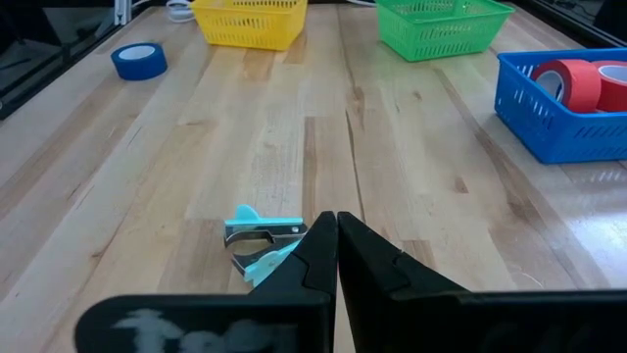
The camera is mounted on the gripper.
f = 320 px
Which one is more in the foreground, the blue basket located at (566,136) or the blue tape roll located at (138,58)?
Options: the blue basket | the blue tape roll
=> the blue basket
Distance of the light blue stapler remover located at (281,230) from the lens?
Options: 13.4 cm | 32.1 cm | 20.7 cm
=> 20.7 cm
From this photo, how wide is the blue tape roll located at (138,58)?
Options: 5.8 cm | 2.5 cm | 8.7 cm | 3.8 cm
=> 5.8 cm
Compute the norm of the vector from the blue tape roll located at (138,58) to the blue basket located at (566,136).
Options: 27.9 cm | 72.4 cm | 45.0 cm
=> 45.0 cm
